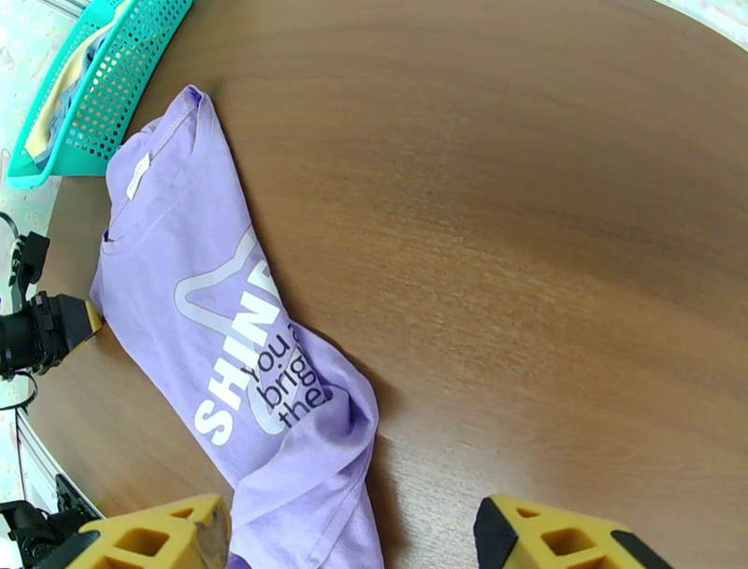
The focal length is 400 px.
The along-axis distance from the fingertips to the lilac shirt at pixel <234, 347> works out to 7 inches.
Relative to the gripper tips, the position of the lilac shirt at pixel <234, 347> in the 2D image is higher.
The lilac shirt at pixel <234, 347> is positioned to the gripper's left.
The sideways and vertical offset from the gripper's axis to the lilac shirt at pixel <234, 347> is 4 inches to the left and 3 inches down.
